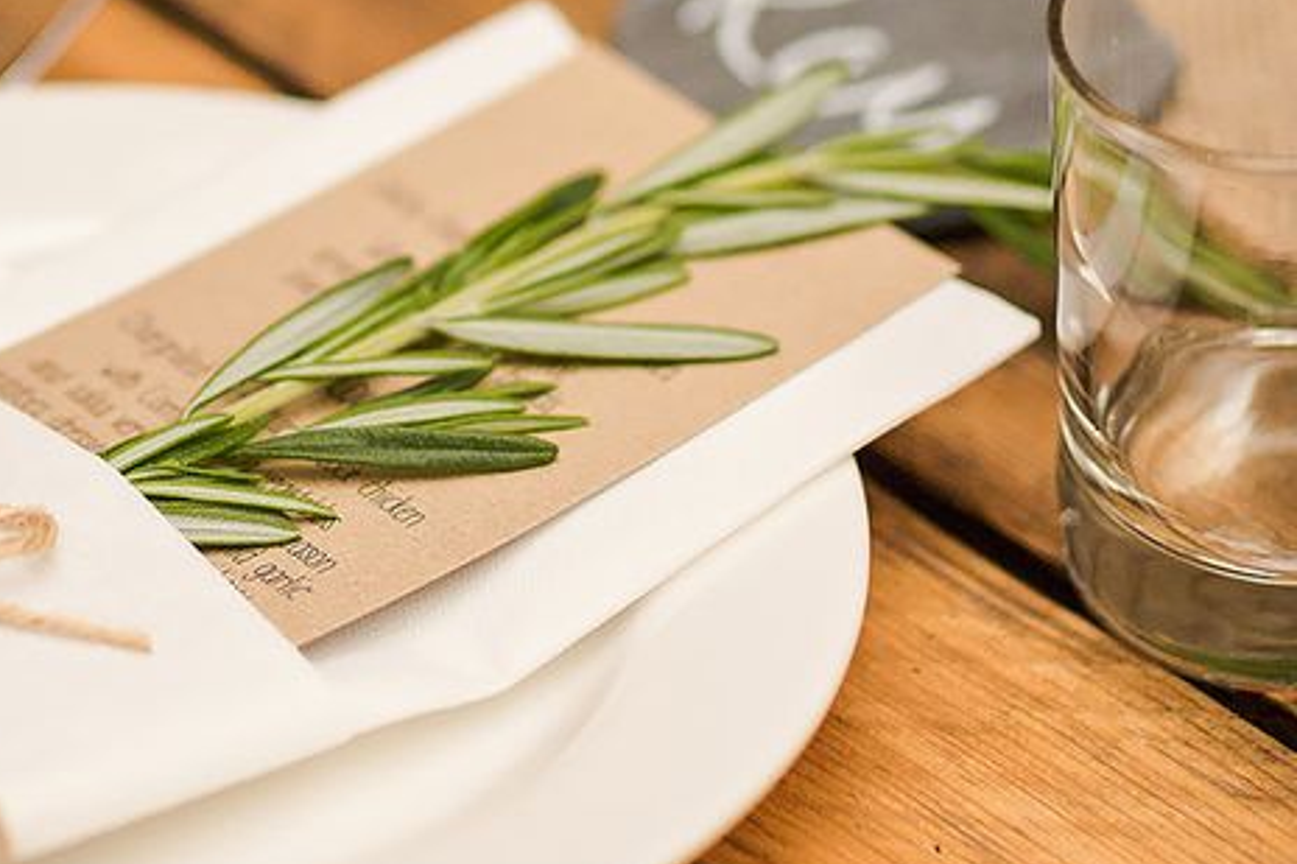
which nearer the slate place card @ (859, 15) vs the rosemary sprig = rosemary sprig
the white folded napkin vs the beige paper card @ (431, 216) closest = white folded napkin
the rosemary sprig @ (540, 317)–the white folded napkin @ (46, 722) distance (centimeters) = 14
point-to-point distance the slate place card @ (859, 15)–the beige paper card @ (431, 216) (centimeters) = 15
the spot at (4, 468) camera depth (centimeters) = 70
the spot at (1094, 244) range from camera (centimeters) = 71
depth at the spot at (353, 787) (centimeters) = 69
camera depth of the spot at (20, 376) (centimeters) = 76
